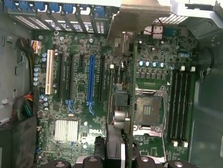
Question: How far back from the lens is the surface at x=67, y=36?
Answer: About 0.38 m.

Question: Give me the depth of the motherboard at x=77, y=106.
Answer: About 0.38 m.

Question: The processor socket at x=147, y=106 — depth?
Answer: About 0.39 m.

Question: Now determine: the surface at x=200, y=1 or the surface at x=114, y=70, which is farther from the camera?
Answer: The surface at x=114, y=70.

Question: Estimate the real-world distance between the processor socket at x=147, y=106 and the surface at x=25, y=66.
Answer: About 0.25 m.

